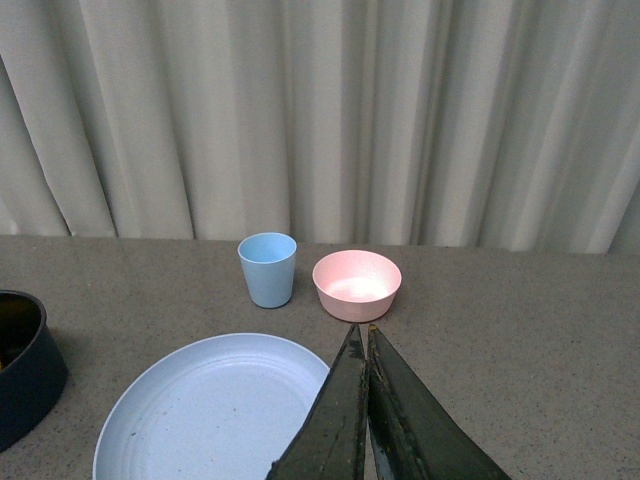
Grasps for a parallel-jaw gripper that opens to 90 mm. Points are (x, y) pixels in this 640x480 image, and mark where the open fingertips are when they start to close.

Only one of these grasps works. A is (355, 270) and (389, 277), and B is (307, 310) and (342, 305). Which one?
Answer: B

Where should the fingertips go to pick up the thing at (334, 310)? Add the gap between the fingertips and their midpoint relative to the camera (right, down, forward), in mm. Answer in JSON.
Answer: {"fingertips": [[371, 288], [411, 285]], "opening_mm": 56, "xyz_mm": [100, 59, 560]}

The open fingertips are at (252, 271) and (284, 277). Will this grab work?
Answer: No

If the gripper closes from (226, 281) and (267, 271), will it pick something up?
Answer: Yes

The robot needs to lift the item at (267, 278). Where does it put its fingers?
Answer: [[237, 279], [299, 277]]

